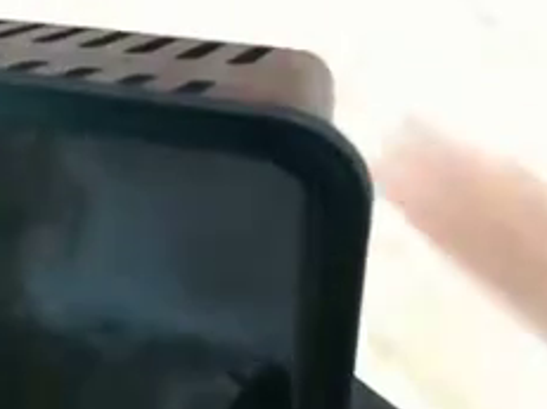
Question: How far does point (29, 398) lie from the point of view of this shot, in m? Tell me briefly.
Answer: The camera is separated from point (29, 398) by 0.181 meters.

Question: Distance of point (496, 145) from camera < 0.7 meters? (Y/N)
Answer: Y

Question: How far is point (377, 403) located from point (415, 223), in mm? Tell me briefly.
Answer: The distance of point (377, 403) from point (415, 223) is about 221 millimeters.

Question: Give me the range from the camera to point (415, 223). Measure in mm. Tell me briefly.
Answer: The distance from the camera to point (415, 223) is 306 millimeters.

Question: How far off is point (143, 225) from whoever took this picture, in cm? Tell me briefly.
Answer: The distance between the lens and point (143, 225) is 15.4 centimeters.

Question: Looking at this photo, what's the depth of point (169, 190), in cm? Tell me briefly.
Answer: The depth of point (169, 190) is 14.9 centimeters.

